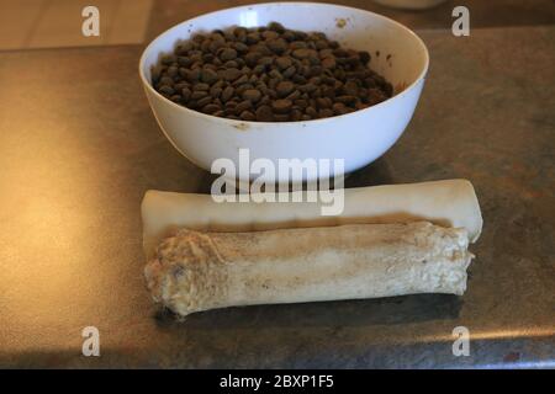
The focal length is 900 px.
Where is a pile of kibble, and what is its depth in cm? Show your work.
Location: (268, 74)
Opposite edges: (154, 69), (391, 86)
Span in pixels = √((391 - 154)² + (86 - 69)²) = 238 px
True span ≈ 14.4 cm
Distance = focal length · true span / span in pixels = 900 · 14.4 / 238 = 54.5 cm
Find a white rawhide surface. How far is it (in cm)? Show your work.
Location: (308, 214)
Opposite edges: (143, 219), (476, 202)
Span in pixels = √((476 - 143)² + (219 - 202)²) = 333 px
True span ≈ 18.0 cm
Distance = focal length · true span / span in pixels = 900 · 18.0 / 333 = 48.6 cm
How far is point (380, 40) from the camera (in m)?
0.58
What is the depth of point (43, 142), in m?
0.61
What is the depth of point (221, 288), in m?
0.46
